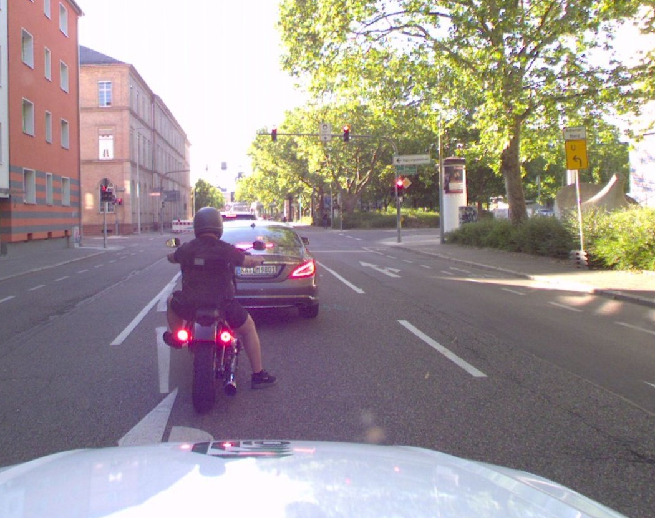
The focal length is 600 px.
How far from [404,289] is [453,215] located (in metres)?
21.5

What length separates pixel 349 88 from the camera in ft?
78.1

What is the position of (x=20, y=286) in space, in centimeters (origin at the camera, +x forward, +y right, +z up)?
(1328, -724, -65)

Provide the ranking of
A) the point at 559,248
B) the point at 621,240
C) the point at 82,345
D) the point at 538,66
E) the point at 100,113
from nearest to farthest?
1. the point at 82,345
2. the point at 621,240
3. the point at 559,248
4. the point at 538,66
5. the point at 100,113

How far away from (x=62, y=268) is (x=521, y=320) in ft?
46.2

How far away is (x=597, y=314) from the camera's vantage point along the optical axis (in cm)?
984

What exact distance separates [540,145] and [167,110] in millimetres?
47686

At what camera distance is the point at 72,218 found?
2848cm

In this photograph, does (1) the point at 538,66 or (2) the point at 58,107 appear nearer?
(1) the point at 538,66

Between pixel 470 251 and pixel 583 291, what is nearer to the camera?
pixel 583 291

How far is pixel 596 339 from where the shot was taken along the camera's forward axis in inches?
315

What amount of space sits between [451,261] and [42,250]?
16.6 meters

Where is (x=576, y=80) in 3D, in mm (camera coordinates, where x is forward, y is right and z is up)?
(23969, 9026, 6687)

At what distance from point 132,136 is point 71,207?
21932 mm

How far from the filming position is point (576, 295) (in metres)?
12.1

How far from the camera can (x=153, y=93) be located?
185 ft

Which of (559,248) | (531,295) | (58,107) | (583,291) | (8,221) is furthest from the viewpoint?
(58,107)

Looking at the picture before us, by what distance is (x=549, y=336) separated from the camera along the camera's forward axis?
26.5 feet

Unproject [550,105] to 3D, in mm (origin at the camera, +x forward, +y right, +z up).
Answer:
(21638, 7319, 5197)

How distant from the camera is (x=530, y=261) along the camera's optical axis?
18.3 metres

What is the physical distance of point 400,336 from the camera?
25.6ft

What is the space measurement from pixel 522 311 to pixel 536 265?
7743 mm

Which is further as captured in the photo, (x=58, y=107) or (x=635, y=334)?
(x=58, y=107)
